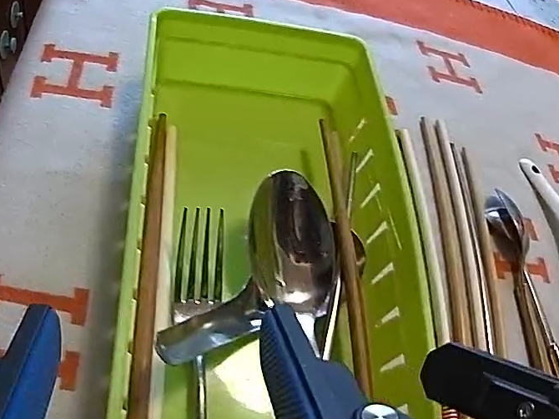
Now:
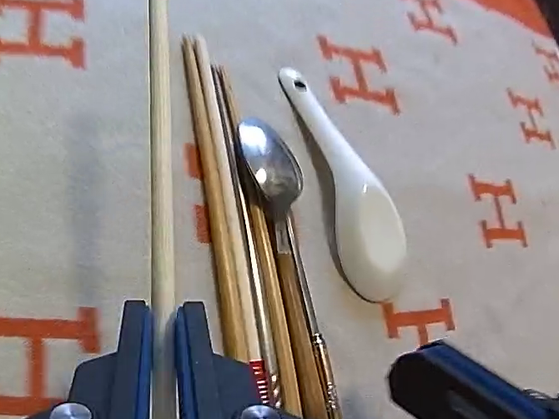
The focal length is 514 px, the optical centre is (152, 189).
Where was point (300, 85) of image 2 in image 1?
[535, 169]
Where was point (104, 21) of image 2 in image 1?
[409, 118]
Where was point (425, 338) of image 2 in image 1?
out of view
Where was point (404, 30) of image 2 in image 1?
out of view
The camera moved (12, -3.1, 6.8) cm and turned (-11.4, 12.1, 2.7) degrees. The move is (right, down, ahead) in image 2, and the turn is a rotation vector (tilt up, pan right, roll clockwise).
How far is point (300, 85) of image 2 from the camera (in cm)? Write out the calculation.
Match in image 1: (535, 169)
Lens distortion: too large to triangulate
Depth by eye ≈ 25.2 cm
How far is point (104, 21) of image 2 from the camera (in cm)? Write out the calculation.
Match in image 1: (409, 118)
Lens distortion: too large to triangulate
Depth by eye ≈ 24.1 cm
